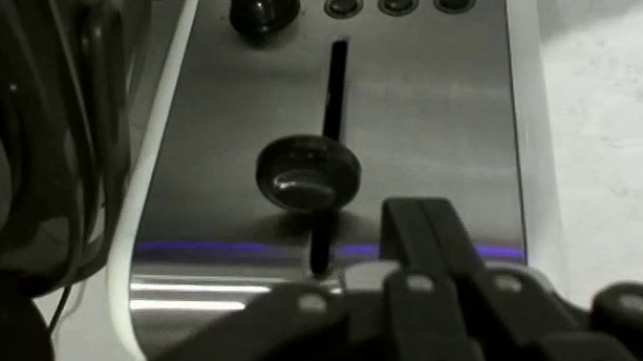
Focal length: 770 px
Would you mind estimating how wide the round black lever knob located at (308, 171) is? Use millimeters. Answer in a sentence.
The round black lever knob located at (308, 171) measures 32 millimeters across.
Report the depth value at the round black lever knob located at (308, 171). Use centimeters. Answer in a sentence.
The round black lever knob located at (308, 171) appears at a camera distance of 23 centimeters.
